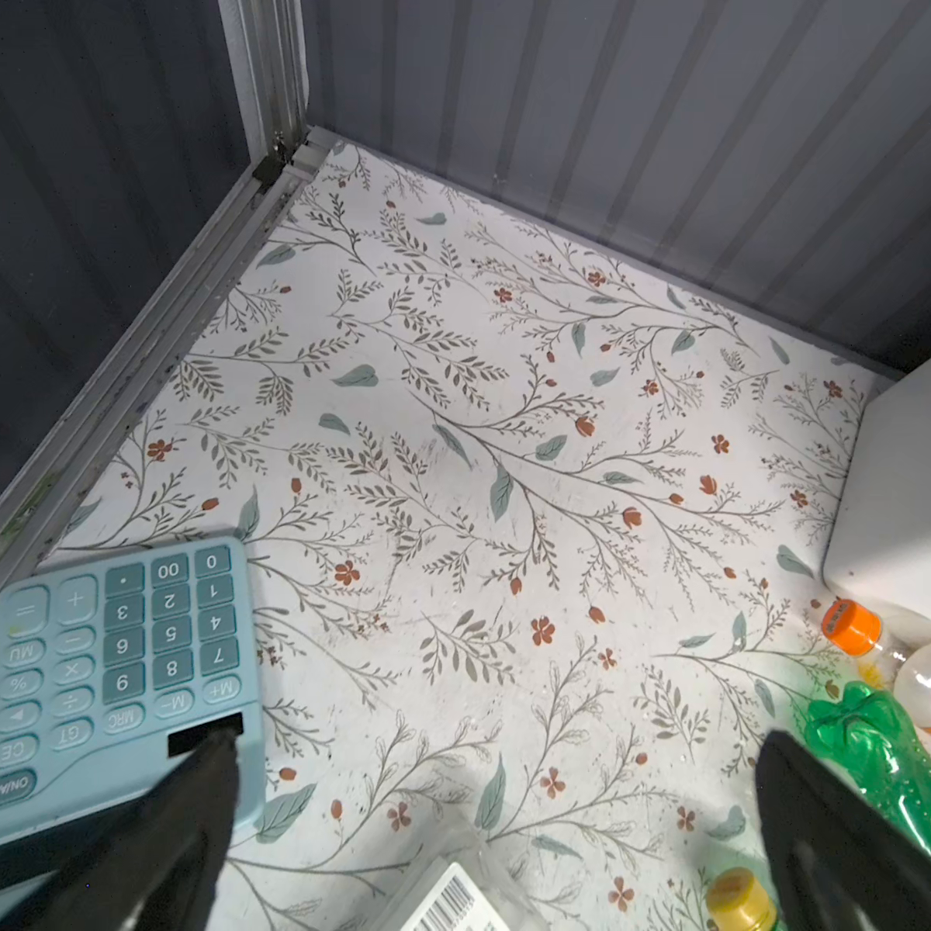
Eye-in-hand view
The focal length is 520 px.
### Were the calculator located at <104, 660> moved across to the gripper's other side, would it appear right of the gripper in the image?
yes

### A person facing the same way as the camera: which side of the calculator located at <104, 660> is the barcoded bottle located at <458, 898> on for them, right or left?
right

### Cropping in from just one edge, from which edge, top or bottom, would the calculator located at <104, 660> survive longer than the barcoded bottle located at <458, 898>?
bottom

